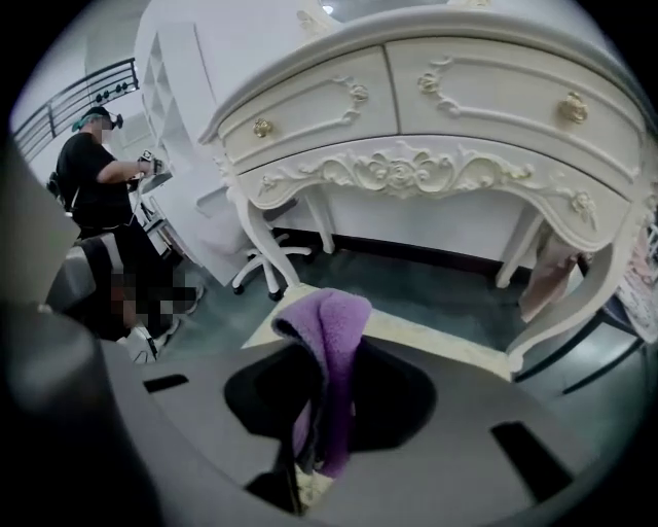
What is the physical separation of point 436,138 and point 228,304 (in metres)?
1.150

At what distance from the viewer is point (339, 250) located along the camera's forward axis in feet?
3.236

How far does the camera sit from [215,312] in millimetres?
835

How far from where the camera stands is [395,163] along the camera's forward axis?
0.178 meters

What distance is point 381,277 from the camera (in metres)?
0.770

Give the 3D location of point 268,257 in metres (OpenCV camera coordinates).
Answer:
(-0.251, -0.008, 0.575)

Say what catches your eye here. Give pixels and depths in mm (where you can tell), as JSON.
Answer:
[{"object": "white ornate dressing table", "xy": [463, 113]}, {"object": "cloth", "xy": [327, 350], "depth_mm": 87}]

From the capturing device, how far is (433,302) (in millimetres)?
606

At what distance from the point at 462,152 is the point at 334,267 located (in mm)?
803

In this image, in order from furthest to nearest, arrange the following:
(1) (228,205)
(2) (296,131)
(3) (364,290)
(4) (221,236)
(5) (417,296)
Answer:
1. (1) (228,205)
2. (3) (364,290)
3. (5) (417,296)
4. (4) (221,236)
5. (2) (296,131)

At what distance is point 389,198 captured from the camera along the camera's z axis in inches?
24.90

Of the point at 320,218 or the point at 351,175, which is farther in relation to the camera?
the point at 320,218

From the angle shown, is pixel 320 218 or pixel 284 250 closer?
pixel 320 218

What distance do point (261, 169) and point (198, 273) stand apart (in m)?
1.513

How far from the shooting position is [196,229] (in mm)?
748

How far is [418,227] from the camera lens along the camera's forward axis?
653 mm

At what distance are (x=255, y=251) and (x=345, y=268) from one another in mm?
647

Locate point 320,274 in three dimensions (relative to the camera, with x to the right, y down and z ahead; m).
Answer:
(-0.077, 0.083, 0.889)
